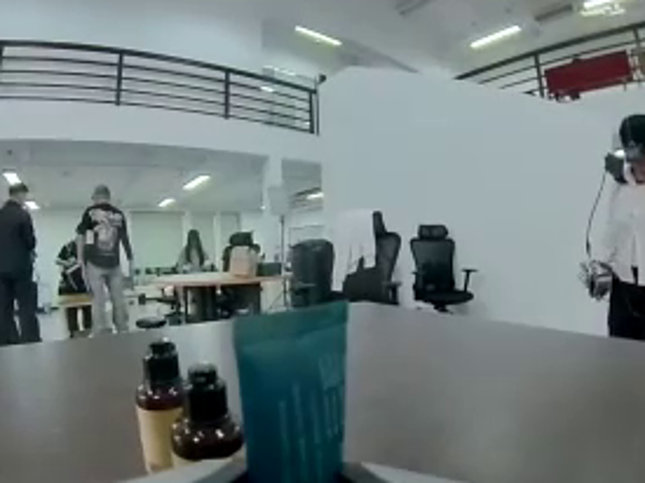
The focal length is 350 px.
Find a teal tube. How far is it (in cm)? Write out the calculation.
Pixel: (292, 446)
Edge pixels: (247, 468), (339, 471)
Span in the image = √((339 - 247)² + (471 - 468)²) = 92 px
True span ≈ 2.6 cm
Distance from the camera = focal length · true span / span in the image = 350 · 2.6 / 92 = 9.9 cm
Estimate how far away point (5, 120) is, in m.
3.114
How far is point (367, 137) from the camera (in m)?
4.475
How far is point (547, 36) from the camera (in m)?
5.442
